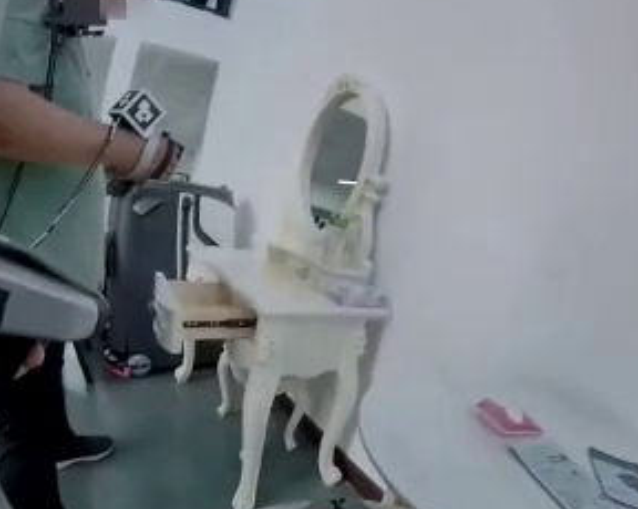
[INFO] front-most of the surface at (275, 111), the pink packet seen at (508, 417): the pink packet seen at (508, 417)
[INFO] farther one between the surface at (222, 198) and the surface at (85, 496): the surface at (222, 198)
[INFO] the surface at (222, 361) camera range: 1.5 m
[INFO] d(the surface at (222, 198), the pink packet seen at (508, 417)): 1.8 m
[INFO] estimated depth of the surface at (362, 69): 1.4 m
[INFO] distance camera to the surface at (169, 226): 1.7 m
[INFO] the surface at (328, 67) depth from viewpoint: 1.6 m
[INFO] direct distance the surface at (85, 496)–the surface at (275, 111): 2.1 m
